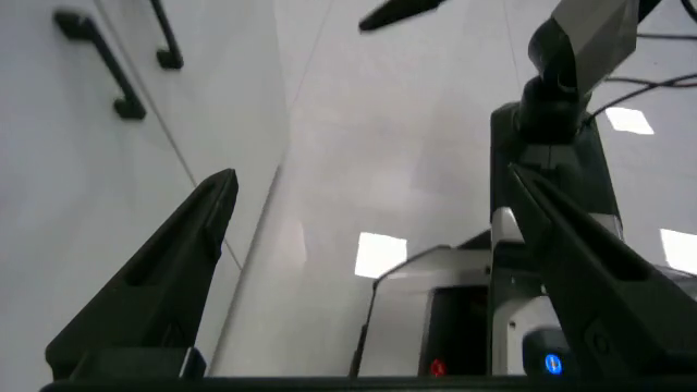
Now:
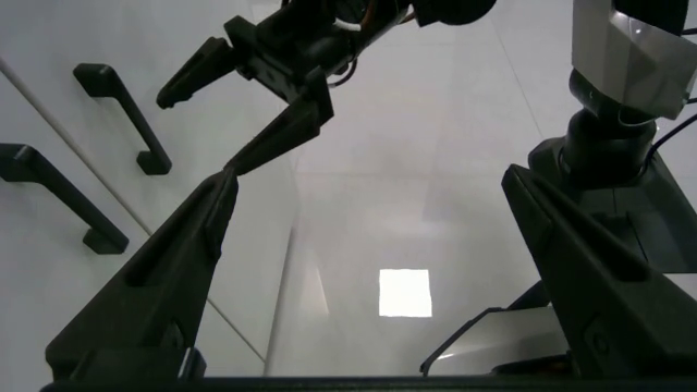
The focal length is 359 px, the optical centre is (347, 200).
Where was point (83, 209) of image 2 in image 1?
[119, 76]
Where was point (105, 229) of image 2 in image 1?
[132, 97]
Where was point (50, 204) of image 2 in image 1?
[93, 68]
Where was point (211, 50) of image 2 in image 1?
out of view
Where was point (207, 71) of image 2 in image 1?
out of view
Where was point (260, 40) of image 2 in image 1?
out of view
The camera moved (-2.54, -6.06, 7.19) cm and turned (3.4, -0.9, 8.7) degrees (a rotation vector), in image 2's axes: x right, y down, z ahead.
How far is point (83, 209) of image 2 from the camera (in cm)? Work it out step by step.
Same point in image 1: (119, 76)
Lens distortion: small
Without the rotation = (119, 76) rotated by (-3.4, 0.9, -8.7) degrees = (116, 135)
Parallax in y = 135 - 209 = -74 px
Pixels from centre = 135 - 200 = -65 px
Depth = (focal length · move down - pixels from centre · move ahead) / parallax = (359 · (-6.06) - (-65) · 7.19) / (-74) = (-2175.54 - (-467.35)) / (-74) = -1708.19 / (-74) = 23.1 cm
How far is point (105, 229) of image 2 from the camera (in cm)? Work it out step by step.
Same point in image 1: (132, 97)
Lens distortion: small
Without the rotation = (132, 97) rotated by (-3.4, 0.9, -8.7) degrees = (131, 153)
Parallax in y = 153 - 229 = -76 px
Pixels from centre = 153 - 200 = -47 px
Depth = (focal length · move down - pixels from centre · move ahead) / parallax = (359 · (-6.06) - (-47) · 7.19) / (-76) = (-2175.54 - (-337.93)) / (-76) = -1837.61 / (-76) = 24.2 cm
